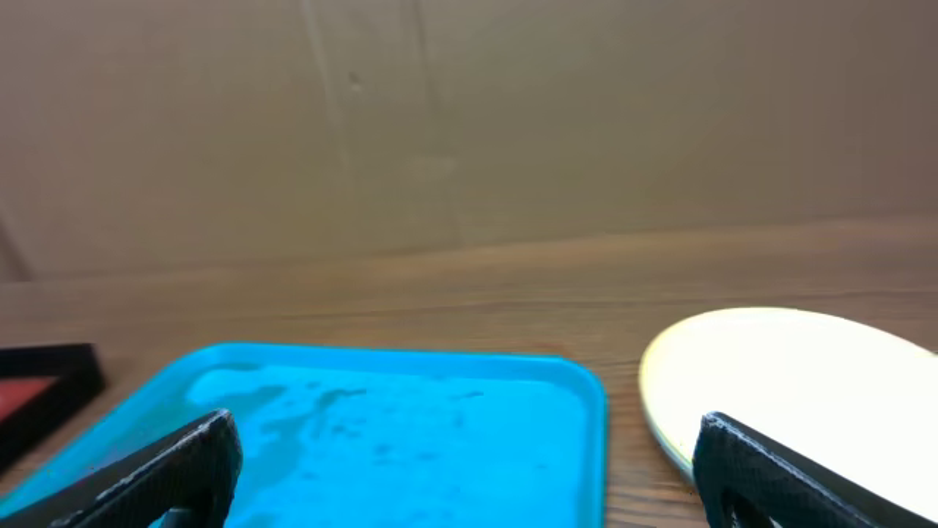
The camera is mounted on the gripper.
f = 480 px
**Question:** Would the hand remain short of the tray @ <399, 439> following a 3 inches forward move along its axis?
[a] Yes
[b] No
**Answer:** a

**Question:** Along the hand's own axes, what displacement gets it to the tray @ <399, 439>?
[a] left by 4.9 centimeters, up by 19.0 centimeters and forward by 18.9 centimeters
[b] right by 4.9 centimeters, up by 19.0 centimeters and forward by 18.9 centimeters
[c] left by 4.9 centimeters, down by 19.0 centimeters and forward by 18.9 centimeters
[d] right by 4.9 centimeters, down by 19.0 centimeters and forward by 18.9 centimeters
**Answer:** c

